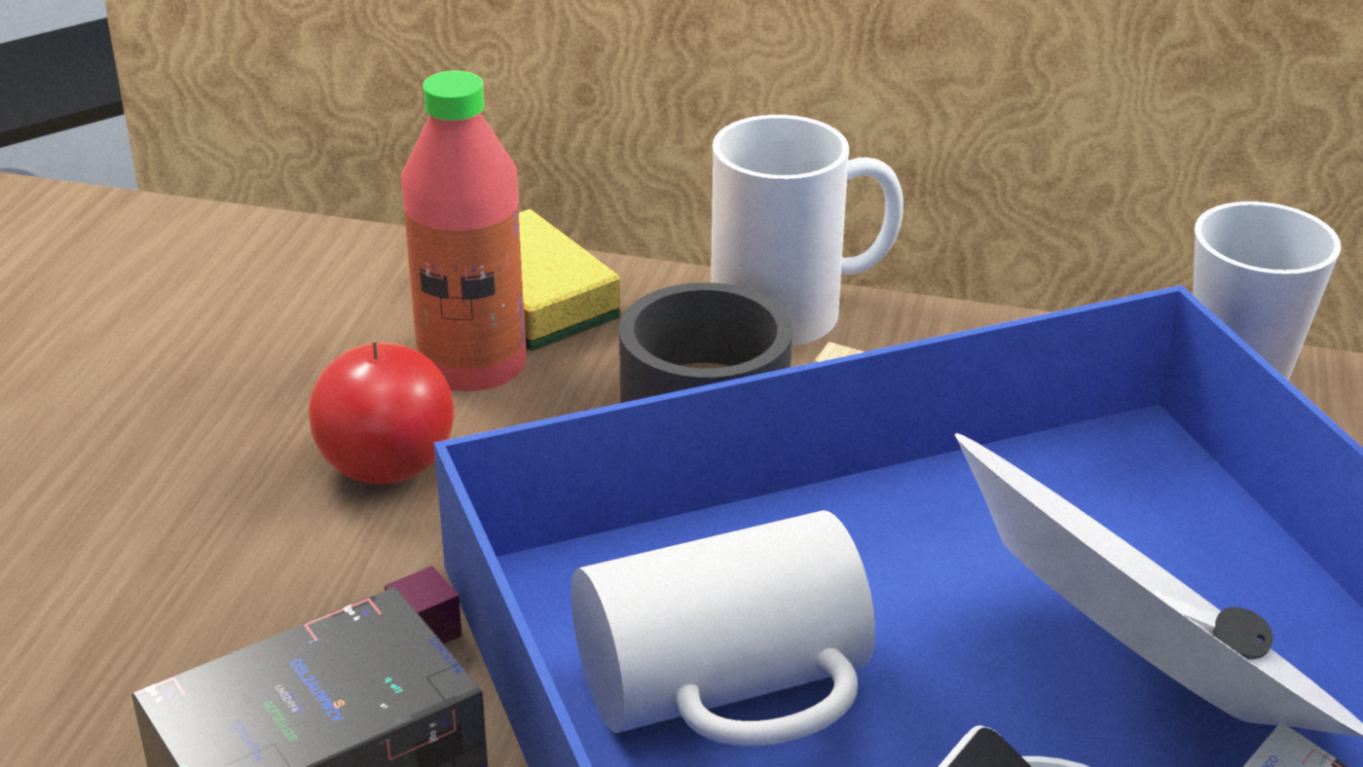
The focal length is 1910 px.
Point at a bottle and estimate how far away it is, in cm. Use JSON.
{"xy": [464, 240], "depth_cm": 99.0}
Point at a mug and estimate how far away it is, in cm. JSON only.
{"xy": [726, 628], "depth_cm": 79.7}
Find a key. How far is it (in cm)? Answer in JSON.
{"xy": [1231, 627], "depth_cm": 85.1}
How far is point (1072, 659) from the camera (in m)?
0.867
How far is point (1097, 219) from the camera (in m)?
1.373
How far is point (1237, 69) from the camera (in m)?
1.285
